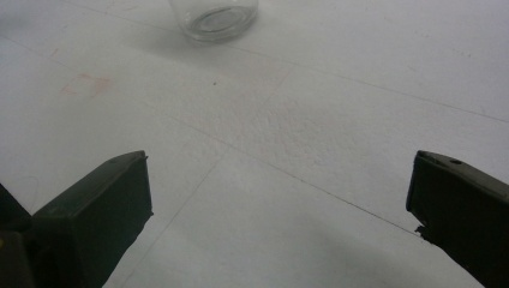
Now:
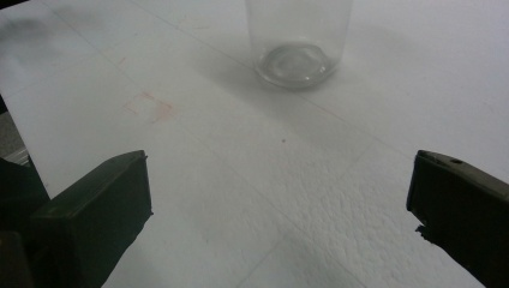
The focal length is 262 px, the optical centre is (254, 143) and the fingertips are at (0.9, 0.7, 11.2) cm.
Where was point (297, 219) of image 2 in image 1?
[231, 140]
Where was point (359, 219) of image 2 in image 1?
[285, 127]
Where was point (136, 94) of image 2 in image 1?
[73, 77]
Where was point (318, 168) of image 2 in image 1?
[247, 98]
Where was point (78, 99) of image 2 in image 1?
[15, 93]
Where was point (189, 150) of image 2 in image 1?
[129, 111]
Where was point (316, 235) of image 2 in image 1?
[249, 149]
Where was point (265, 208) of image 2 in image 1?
[203, 139]
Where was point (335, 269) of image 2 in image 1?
[267, 169]
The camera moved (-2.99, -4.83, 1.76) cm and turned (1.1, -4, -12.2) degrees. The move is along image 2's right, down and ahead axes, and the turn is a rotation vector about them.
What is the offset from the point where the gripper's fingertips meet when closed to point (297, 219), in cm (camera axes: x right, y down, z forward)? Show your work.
Same point in image 1: (231, 140)
Lens distortion: small
With the camera's turn undone = (231, 140) rotated by (-1.1, 4, 12.2) degrees = (250, 142)
Disparity in y = 142 - 219 = -77 px
Pixels from centre = 142 - 143 = -1 px
Depth = (focal length × move down - pixels from centre × move ahead) / disparity = (262 × (-4.83) - (-1) × 1.76) / (-77) = (-1265.46 - (-1.76)) / (-77) = -1263.7 / (-77) = 16.4 cm
Right of the camera = (x - centre x) × depth / focal length = (297 - 254) × 16.4 / 262 = 2.7 cm
Down from the camera = (y - centre y) × depth / focal length = (219 - 143) × 16.4 / 262 = 4.8 cm
Offset = (right, down, depth) - fingertips = (2.7, 4.8, 16.4) - (0.9, 0.7, 11.2) = (1.8, 4.1, 5.2) cm
Is that point where the fingertips would close? no
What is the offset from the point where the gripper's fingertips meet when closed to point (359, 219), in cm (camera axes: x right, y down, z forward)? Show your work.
Same point in image 1: (285, 127)
Lens distortion: small
With the camera's turn undone = (285, 127) rotated by (-1.1, 4, 12.2) degrees = (306, 141)
Disparity in y = 141 - 219 = -78 px
Pixels from centre = 141 - 143 = -2 px
Depth = (focal length × move down - pixels from centre × move ahead) / disparity = (262 × (-4.83) - (-2) × 1.76) / (-78) = (-1265.46 - (-3.52)) / (-78) = -1261.94 / (-78) = 16.2 cm
Right of the camera = (x - centre x) × depth / focal length = (359 - 254) × 16.2 / 262 = 6.5 cm
Down from the camera = (y - centre y) × depth / focal length = (219 - 143) × 16.2 / 262 = 4.7 cm
Offset = (right, down, depth) - fingertips = (6.5, 4.7, 16.2) - (0.9, 0.7, 11.2) = (5.6, 4.0, 5.0) cm
Is that point where the fingertips would close? no
